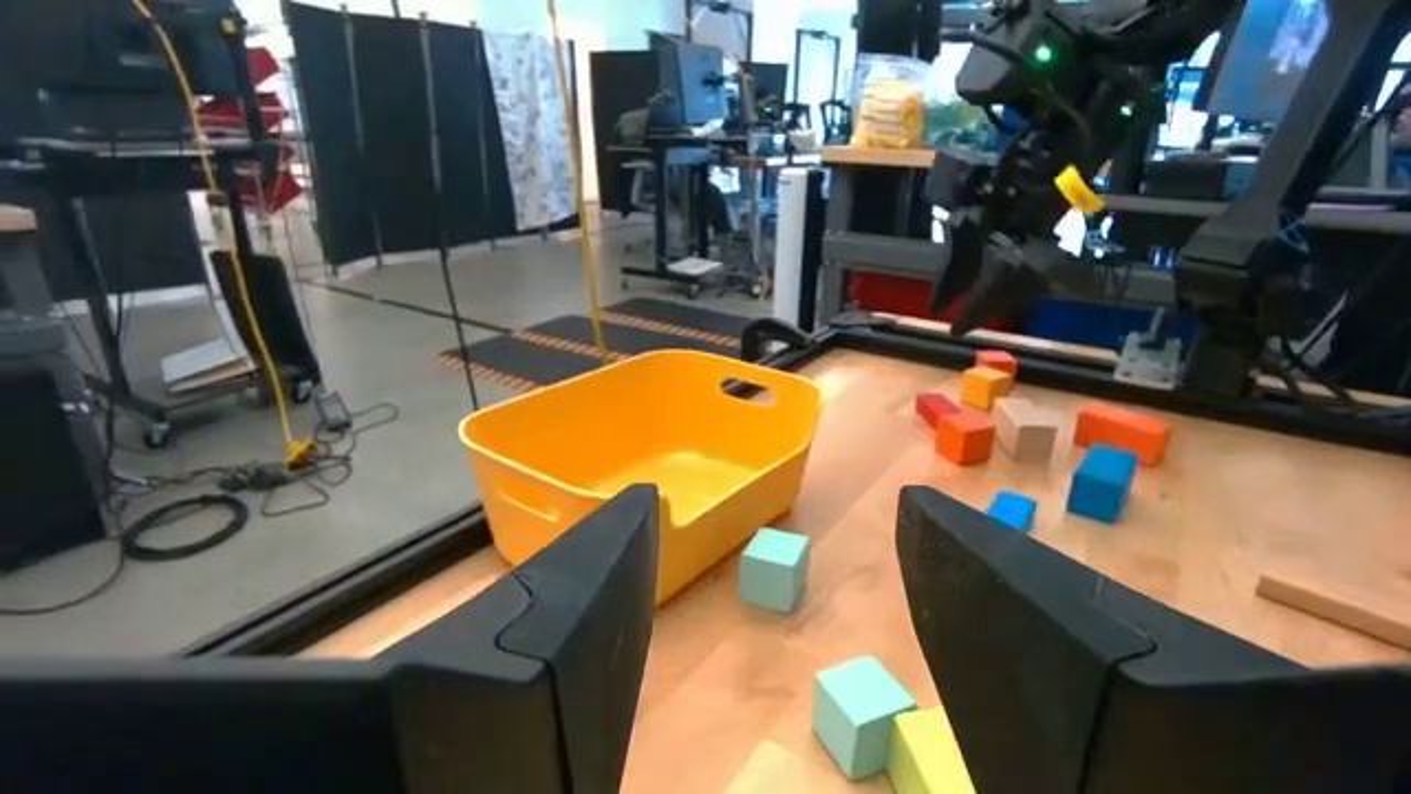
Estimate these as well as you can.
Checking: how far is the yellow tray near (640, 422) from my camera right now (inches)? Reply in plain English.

The camera sees the yellow tray near (640, 422) at a depth of 20.4 in.

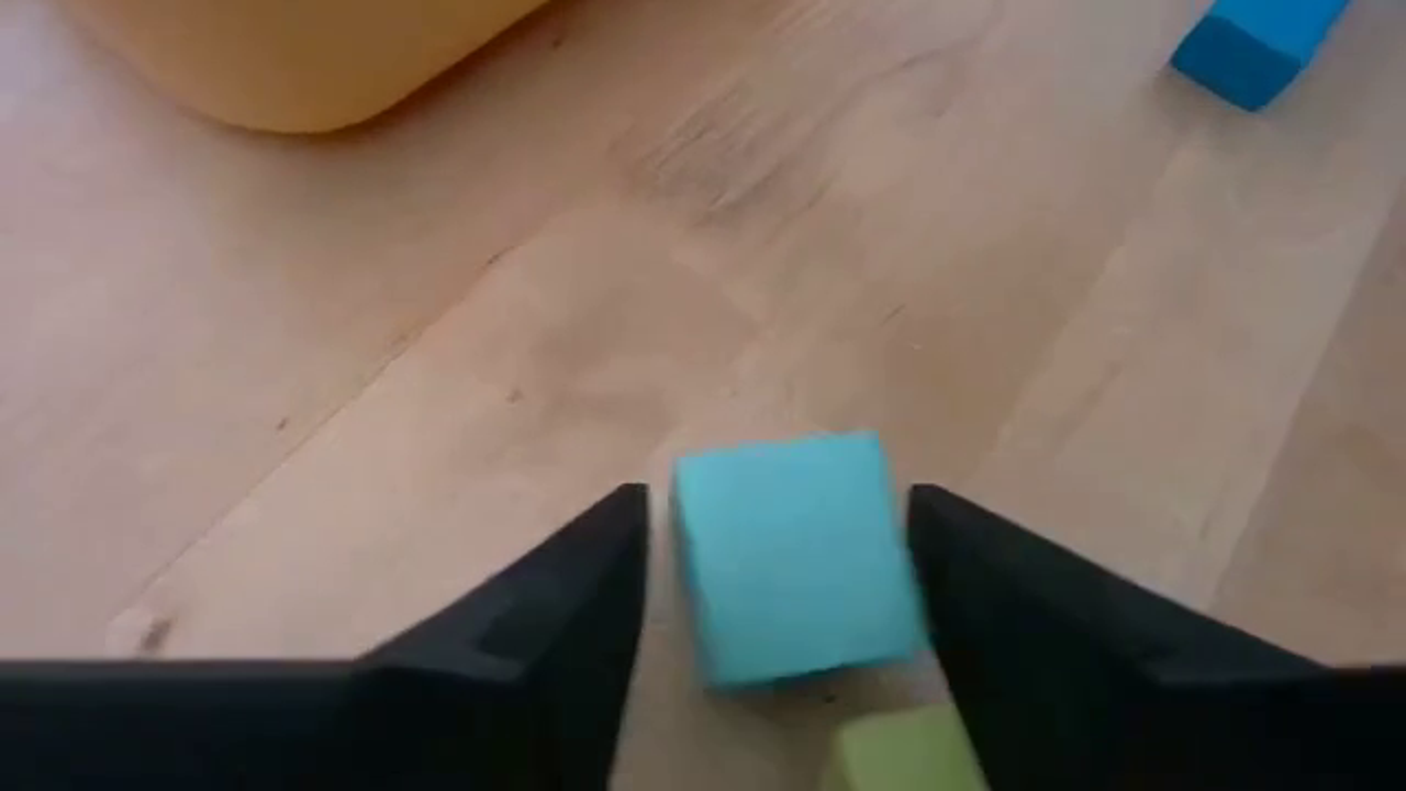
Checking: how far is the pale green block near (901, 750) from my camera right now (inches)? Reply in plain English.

The camera sees the pale green block near (901, 750) at a depth of 3.4 in.

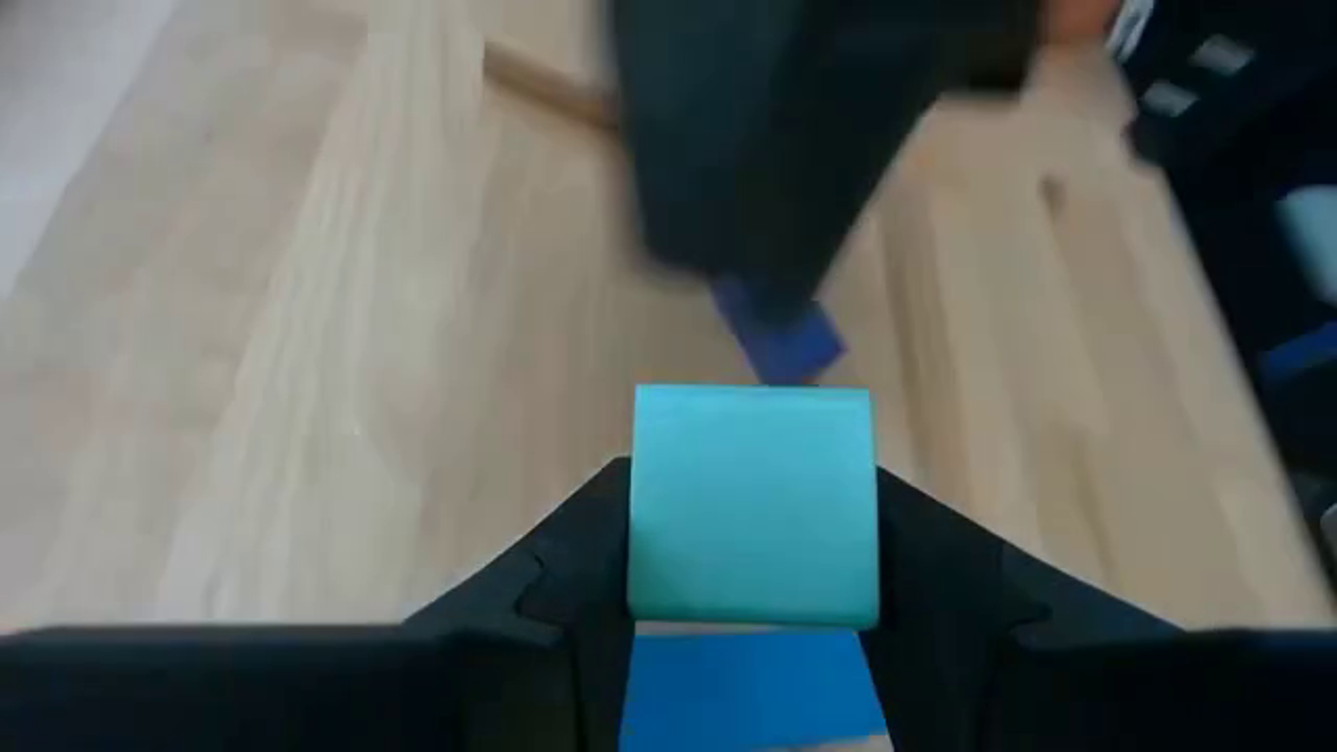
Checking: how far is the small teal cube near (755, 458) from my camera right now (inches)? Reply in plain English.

The camera sees the small teal cube near (755, 458) at a depth of 3.4 in.

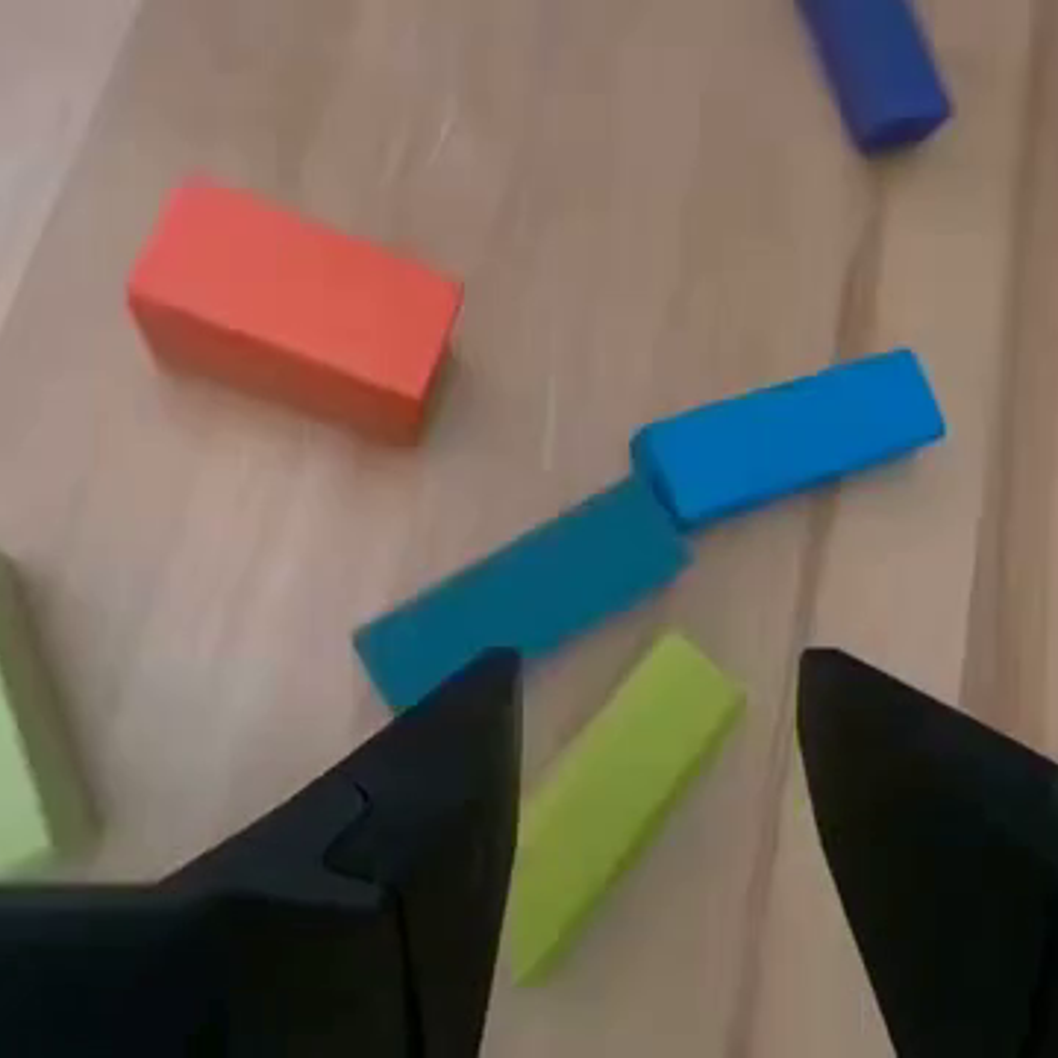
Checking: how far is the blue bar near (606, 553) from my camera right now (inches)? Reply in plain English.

The camera sees the blue bar near (606, 553) at a depth of 8.2 in.

